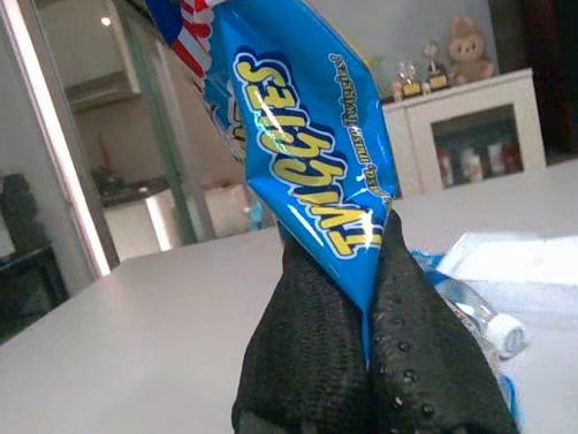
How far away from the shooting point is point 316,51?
0.09m

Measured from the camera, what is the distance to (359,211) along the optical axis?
0.09 meters

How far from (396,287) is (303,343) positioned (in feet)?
0.06

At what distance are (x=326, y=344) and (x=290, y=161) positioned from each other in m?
0.04

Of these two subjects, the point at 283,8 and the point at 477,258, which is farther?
the point at 477,258

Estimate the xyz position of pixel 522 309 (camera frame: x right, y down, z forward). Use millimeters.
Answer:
(196, 78, 391)

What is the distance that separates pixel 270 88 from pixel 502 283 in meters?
0.37

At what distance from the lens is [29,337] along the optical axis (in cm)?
70.1

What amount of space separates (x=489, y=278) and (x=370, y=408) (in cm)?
38.8

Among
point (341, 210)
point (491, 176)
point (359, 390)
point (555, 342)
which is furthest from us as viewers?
point (491, 176)

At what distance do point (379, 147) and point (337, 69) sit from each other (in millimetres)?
18

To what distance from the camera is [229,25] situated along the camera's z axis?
0.09 metres

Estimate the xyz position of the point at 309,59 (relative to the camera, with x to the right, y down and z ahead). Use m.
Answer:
(0.004, -0.031, 0.092)

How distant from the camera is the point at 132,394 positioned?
44.9 centimetres

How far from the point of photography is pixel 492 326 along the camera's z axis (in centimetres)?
34.7

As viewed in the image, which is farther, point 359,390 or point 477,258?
point 477,258

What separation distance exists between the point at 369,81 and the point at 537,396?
287 millimetres

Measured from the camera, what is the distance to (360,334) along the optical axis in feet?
0.21

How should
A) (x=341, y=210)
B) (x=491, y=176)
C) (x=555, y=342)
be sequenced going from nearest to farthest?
(x=341, y=210), (x=555, y=342), (x=491, y=176)

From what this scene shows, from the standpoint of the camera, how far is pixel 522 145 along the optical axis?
4.340 ft

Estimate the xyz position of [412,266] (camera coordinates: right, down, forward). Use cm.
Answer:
(2.1, 0.8, 7.9)

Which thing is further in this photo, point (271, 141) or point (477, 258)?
point (477, 258)

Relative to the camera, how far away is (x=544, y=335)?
1.166ft
